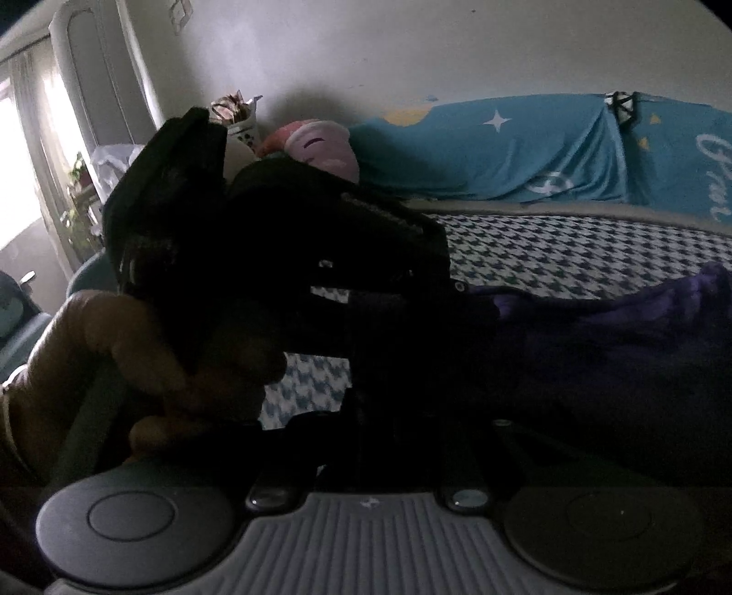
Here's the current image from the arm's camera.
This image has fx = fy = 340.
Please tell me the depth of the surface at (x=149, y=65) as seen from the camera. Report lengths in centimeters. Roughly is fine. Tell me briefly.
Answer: I'd say 99 cm.
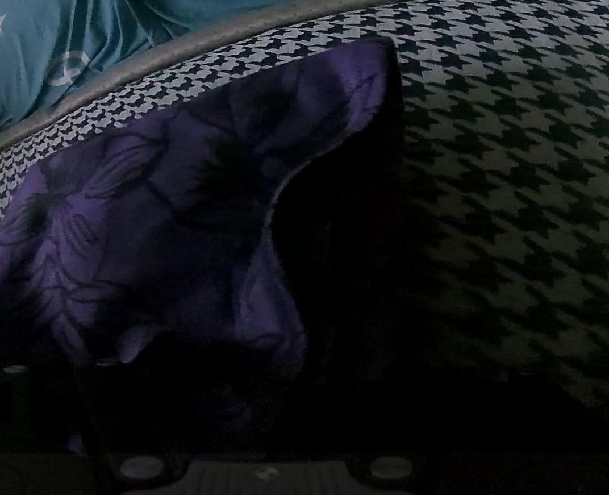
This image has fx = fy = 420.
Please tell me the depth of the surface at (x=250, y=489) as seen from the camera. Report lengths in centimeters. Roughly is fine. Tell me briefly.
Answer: I'd say 5 cm.
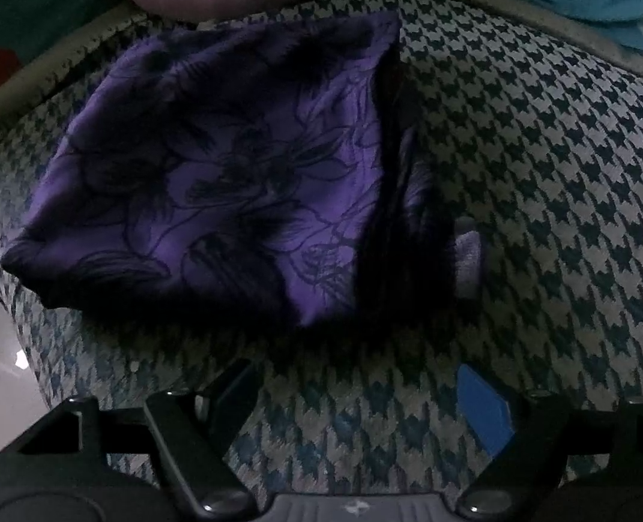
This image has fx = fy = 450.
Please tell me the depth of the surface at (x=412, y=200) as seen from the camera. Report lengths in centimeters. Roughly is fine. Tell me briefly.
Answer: I'd say 23 cm.
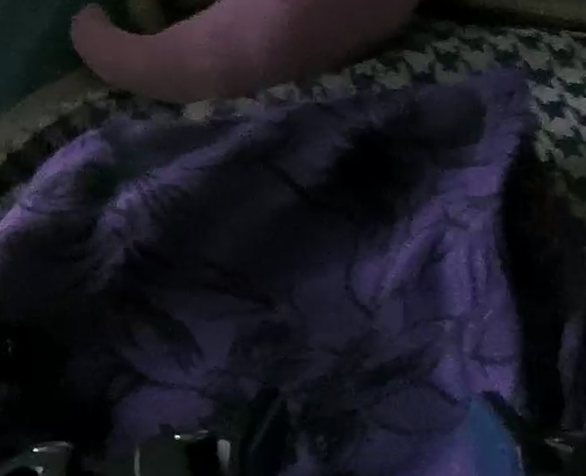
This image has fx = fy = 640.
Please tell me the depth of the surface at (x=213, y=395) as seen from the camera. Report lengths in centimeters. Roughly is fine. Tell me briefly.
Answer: I'd say 20 cm.
